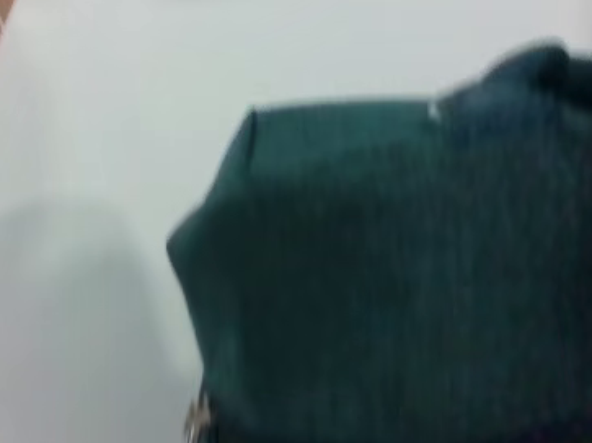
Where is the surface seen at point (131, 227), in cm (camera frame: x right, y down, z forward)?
(-6.7, 0.2, 39.7)

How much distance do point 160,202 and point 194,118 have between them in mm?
45

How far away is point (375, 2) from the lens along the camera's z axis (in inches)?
18.32

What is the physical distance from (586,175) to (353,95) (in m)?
0.261

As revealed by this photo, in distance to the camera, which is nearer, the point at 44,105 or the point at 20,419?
the point at 20,419

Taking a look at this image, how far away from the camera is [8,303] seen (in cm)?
37.7

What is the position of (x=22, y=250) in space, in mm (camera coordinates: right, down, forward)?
(-109, 11, 390)

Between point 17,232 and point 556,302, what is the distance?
0.268m

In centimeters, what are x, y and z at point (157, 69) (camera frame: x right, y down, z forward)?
(-6.1, -6.8, 43.9)

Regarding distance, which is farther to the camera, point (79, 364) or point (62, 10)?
point (62, 10)

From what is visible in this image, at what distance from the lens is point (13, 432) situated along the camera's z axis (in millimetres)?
349

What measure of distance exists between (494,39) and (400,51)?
4.4 cm

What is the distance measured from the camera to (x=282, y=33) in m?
0.452

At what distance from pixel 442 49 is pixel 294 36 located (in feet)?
0.220

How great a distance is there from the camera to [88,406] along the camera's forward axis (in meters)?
0.355

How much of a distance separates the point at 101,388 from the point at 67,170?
0.328 feet

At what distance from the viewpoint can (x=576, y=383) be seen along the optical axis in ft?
0.585

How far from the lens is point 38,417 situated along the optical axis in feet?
1.156

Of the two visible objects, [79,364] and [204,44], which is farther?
[204,44]

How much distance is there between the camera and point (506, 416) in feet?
0.579

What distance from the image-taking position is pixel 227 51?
1.462 feet
